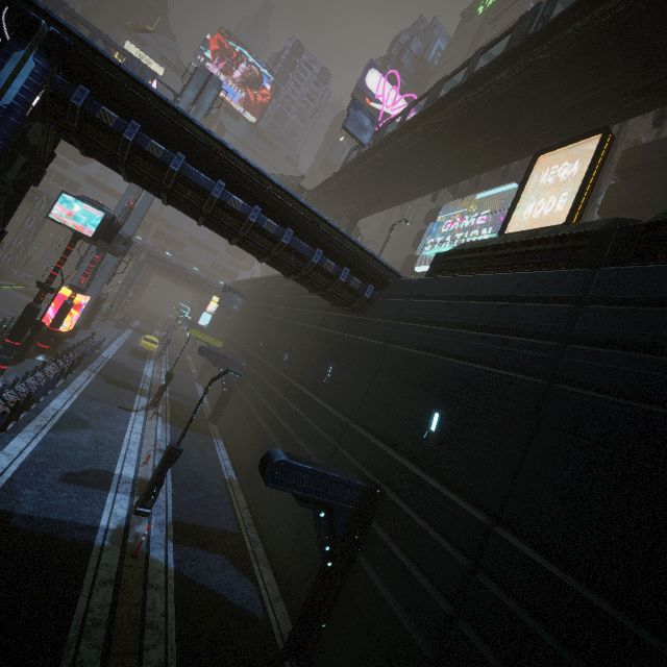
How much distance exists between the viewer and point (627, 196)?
1881 centimetres

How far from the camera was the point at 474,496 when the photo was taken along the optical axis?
24.6 ft

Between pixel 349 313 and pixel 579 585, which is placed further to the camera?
pixel 349 313

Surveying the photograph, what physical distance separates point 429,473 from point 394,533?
1.74m

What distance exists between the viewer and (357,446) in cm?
1109

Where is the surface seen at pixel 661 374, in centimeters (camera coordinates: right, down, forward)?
(561, 70, 570)

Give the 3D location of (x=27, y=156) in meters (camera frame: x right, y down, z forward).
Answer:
(-9.77, -5.64, 10.66)

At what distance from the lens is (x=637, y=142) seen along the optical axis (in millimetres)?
25156

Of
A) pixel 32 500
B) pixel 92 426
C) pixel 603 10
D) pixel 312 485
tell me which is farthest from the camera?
pixel 92 426

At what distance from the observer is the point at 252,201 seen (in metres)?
11.5

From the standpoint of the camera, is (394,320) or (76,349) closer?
(394,320)

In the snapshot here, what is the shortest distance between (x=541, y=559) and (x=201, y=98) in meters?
39.1

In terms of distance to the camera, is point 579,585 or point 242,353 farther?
point 242,353

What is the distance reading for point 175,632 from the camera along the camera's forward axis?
26.4 feet

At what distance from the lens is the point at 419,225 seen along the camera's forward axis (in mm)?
44469

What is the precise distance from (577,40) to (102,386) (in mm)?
29847

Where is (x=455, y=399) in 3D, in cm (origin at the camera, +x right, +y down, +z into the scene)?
(333, 180, 908)

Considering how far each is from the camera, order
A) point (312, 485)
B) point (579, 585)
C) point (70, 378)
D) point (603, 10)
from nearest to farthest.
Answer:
point (579, 585)
point (312, 485)
point (603, 10)
point (70, 378)

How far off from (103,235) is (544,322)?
18.5m

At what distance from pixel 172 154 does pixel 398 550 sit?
12.8 metres

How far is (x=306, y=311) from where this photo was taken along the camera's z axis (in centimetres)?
2039

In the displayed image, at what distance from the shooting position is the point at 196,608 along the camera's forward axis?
895 cm

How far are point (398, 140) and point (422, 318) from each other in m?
17.5
